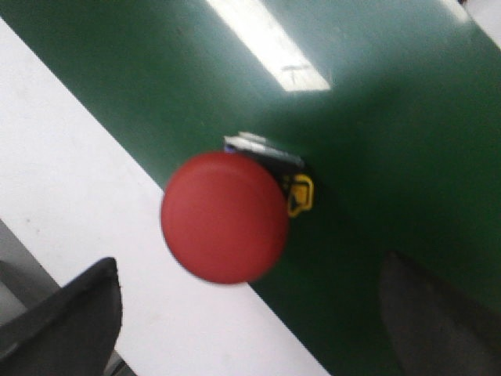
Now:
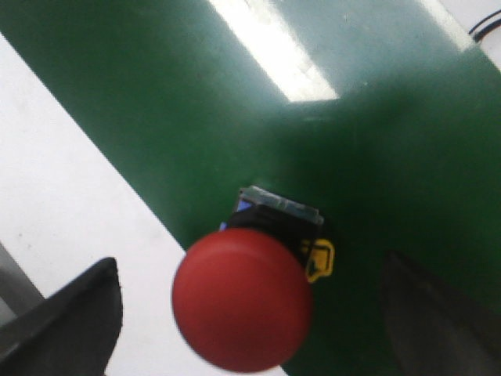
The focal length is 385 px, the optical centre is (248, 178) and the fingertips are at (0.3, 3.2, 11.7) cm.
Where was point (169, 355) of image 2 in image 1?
[177, 329]
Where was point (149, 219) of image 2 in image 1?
[153, 199]
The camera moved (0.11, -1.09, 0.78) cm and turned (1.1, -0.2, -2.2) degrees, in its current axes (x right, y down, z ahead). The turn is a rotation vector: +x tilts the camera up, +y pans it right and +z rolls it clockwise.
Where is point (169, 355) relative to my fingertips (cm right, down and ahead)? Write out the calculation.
In image 1: (177, 329)
Lens distortion: small
Corrected for the turn = (177, 329) rotated by (-1.1, 0.2, 2.2) degrees = (172, 335)
Shift in y = 335 − 355 = -20 px
Pixels from centre = 335 − 178 = 157 px
Depth = (focal length × move down − pixels from centre × move ahead) ÷ shift = (385 × (-1.09) − 157 × 0.78) ÷ (-20) = (-419.65 − 122.46) ÷ (-20) = -542.11 ÷ (-20) = 27.1 cm
Right of the camera ≈ -5.5 cm
Down from the camera ≈ 12.3 cm
Offset = (right, down, depth) − fingertips = (-5.5, 12.3, 27.1) − (0.3, 3.2, 11.7) = (-5.8, 9.1, 15.4) cm
Between the fingers? no
